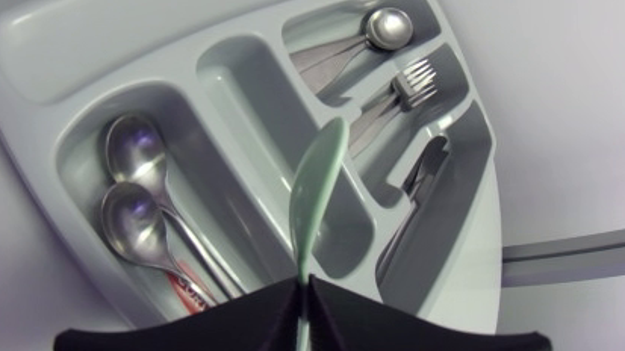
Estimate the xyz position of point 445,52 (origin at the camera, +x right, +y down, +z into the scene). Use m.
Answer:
(0.135, -0.127, 0.317)

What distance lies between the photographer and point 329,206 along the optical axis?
7.24 inches

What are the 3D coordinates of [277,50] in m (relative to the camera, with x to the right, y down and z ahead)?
(-0.016, -0.060, 0.157)

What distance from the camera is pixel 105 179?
12.9 cm

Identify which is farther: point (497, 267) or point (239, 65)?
point (497, 267)

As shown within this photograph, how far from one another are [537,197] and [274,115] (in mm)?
682

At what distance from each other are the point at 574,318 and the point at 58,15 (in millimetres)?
1056

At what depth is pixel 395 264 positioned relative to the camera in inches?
9.52

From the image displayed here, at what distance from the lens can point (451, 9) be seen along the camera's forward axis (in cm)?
53.9

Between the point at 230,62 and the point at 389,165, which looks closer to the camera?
the point at 230,62

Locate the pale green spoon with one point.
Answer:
[317, 189]

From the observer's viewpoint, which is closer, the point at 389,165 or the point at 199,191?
the point at 199,191

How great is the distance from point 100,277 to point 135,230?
0.096 feet

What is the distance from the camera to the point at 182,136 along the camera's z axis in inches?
5.37

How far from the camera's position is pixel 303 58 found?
23.1cm

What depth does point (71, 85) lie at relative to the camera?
0.412 feet

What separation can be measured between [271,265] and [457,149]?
0.275 metres

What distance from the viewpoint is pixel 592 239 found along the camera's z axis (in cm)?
38.8
